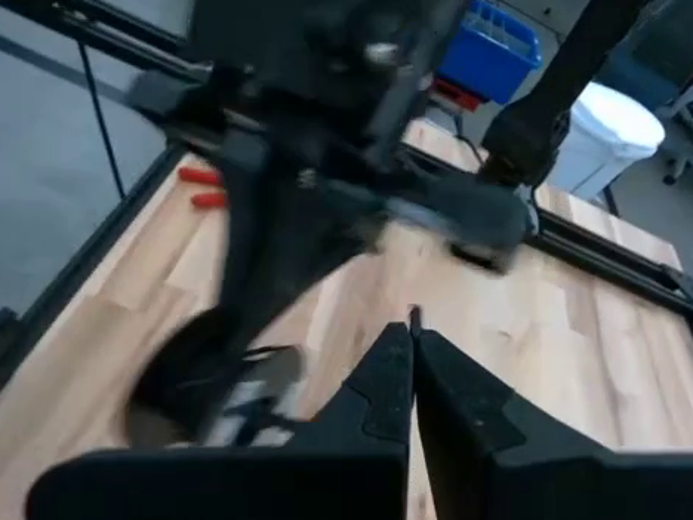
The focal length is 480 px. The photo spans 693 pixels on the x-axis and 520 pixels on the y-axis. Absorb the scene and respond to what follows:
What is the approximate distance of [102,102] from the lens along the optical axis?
1.614 meters

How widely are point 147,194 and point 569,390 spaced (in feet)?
1.581

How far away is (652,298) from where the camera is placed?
67.4cm

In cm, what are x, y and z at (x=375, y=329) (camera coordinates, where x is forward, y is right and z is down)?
(46.7, 2.9, 6.8)

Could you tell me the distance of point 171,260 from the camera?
0.432 meters

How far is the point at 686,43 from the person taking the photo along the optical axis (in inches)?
92.63

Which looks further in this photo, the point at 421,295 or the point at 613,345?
the point at 613,345

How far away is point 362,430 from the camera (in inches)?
2.42

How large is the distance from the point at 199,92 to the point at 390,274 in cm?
34.2

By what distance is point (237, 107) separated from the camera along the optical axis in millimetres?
197

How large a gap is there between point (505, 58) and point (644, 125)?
55.3 centimetres

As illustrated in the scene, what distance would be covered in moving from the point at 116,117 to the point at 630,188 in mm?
2697

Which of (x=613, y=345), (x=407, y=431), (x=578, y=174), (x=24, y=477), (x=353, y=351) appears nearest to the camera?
(x=407, y=431)

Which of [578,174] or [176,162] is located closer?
[176,162]

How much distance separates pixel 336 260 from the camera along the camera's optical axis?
8.47 inches

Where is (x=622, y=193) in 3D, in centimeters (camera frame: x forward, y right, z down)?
(269.6, 160.1, -38.5)

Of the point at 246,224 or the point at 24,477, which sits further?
the point at 24,477

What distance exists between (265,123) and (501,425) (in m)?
0.156

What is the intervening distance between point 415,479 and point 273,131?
12.36 inches

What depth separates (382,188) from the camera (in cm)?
18.3

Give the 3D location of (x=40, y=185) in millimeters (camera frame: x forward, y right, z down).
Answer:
(1334, -830, -201)

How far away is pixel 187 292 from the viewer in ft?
1.370

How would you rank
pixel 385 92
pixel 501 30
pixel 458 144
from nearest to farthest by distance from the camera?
pixel 385 92 → pixel 458 144 → pixel 501 30
